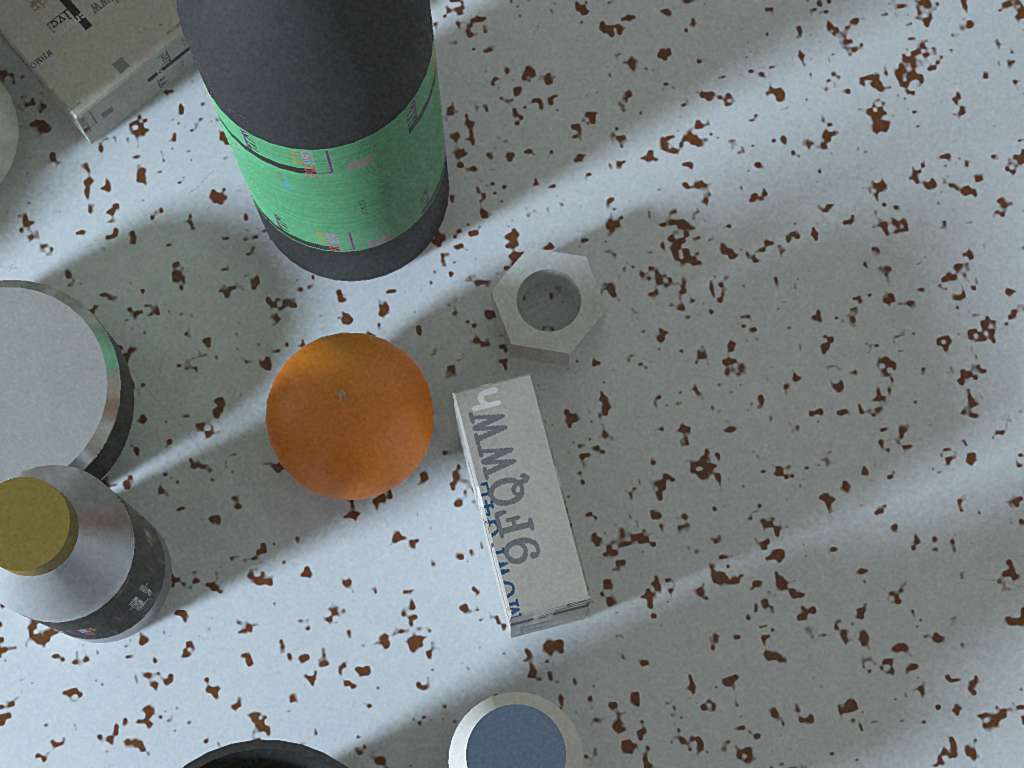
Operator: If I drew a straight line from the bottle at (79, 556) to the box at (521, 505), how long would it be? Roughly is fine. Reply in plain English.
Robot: Approximately 15 cm.
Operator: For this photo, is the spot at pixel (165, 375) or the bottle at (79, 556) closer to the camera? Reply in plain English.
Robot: Going with the bottle at (79, 556).
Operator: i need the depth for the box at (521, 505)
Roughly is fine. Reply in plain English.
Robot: Estimated at 67 cm.
